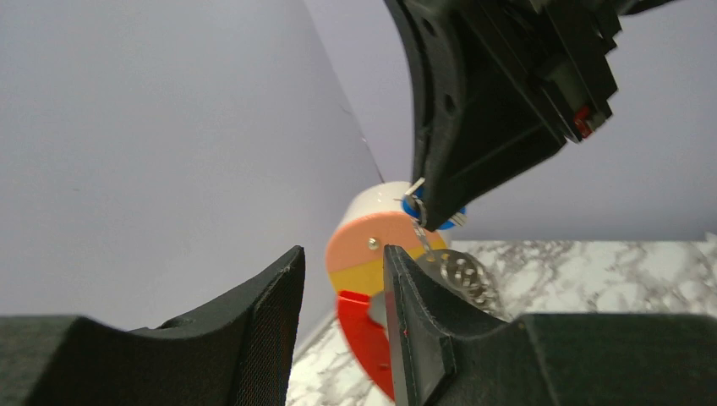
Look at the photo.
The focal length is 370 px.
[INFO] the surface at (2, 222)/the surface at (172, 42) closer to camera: The surface at (2, 222).
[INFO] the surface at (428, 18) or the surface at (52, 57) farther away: The surface at (52, 57).
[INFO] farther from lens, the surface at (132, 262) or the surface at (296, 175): The surface at (296, 175).
